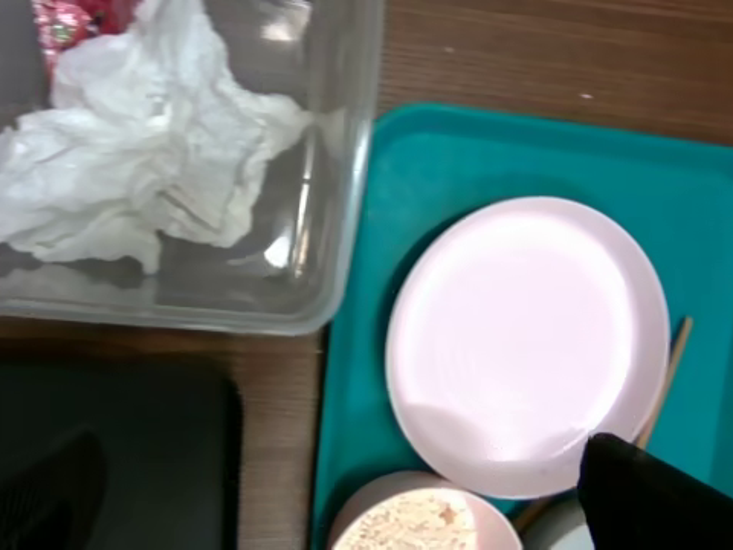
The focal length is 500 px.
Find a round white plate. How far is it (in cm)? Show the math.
Location: (529, 352)
Edge pixels: (410, 440), (642, 251)
Span in pixels = √((642 - 410)² + (440 - 251)²) = 299 px
Physical span ≈ 19.0 cm
Distance = focal length × physical span / span in pixels = 500 × 19.0 / 299 = 31.8 cm
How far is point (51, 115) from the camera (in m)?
0.213
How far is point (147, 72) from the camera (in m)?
0.224
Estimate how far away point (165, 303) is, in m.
0.282
